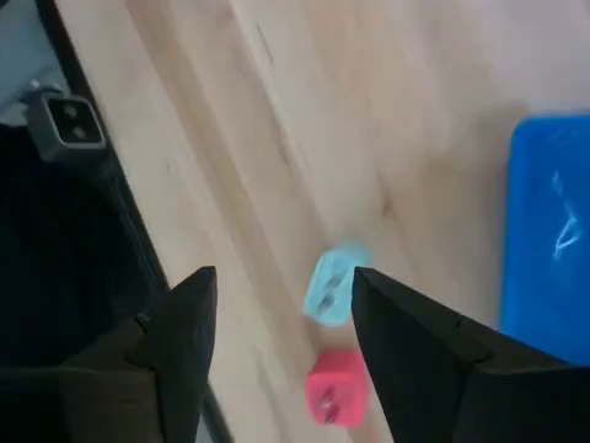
[request] Should the TCP slide left or right to align with the red block at 336,382? Tell me briefly.
[reply] The red block at 336,382? right.
[request] Going 7 inches along the direction the fingers point: short of the red block at 336,382 still?
[reply] No
[request] Relative to the claw's center line in the wrist camera, how far up or down is the red block at 336,382 (inches)? Tell me briefly.
[reply] Approximately 5.2 inches down.
